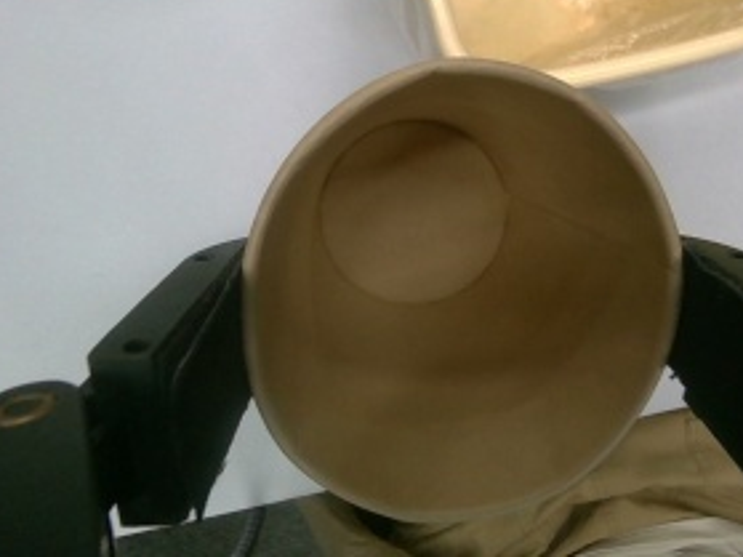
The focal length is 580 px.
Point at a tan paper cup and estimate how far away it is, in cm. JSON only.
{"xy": [459, 265], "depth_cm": 17.6}
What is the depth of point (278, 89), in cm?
34.2
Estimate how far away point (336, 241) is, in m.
0.174
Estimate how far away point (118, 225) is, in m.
0.352
